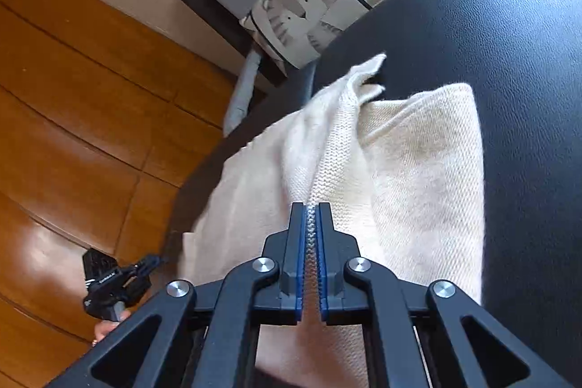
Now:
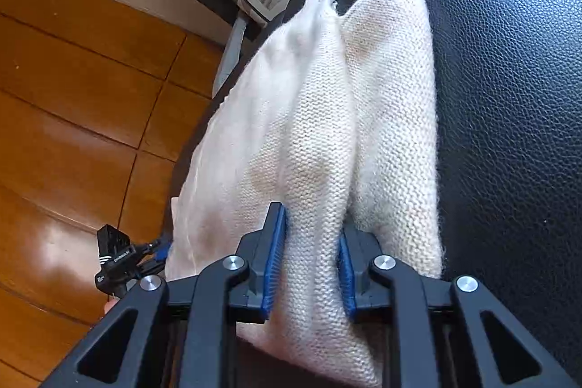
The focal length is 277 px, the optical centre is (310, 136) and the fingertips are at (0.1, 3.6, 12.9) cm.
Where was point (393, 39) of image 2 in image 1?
[454, 153]
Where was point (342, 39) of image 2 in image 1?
[397, 132]
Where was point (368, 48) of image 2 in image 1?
[426, 151]
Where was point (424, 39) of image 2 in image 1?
[479, 157]
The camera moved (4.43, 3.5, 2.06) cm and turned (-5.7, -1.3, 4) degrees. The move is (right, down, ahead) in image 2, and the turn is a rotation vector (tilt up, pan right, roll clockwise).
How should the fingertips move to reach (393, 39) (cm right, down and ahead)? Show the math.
Same point in image 1: (454, 153)
Lens distortion: too large to triangulate
Depth by eye ≈ 12.2 cm
Right of the camera ≈ 4.0 cm
Down from the camera ≈ -4.6 cm
Offset = (right, down, depth) - fingertips = (4.0, -4.6, 12.2) - (0.1, 3.6, 12.9) = (3.9, -8.2, -0.7) cm
Between the fingers? no
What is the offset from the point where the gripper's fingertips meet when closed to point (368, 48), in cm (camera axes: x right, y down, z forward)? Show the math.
Same point in image 1: (426, 151)
Lens distortion: too large to triangulate
Depth by eye ≈ 13.6 cm
Right of the camera ≈ 3.0 cm
Down from the camera ≈ -4.6 cm
Offset = (right, down, depth) - fingertips = (3.0, -4.6, 13.6) - (0.1, 3.6, 12.9) = (2.9, -8.2, 0.7) cm
Between the fingers? no
